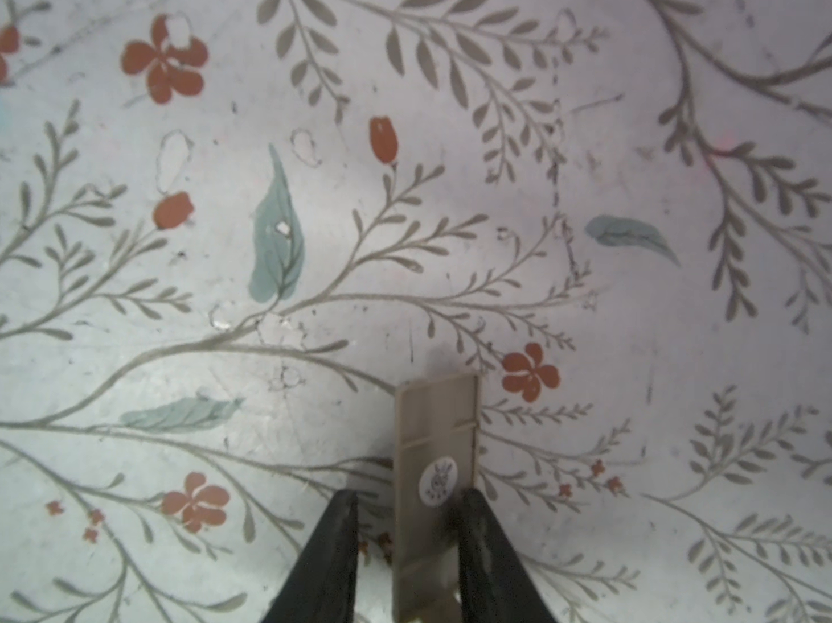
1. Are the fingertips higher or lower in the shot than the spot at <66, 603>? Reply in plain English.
The fingertips are higher in the shot.
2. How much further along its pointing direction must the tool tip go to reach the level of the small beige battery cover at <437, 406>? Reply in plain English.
In the gripper's forward direction, the gap from the tips to the small beige battery cover at <437, 406> measures 0.3 in.
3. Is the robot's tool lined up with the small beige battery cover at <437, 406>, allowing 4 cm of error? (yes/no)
Yes.
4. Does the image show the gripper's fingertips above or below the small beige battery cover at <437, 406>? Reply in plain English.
In the image, the gripper's fingertips are below the small beige battery cover at <437, 406>.
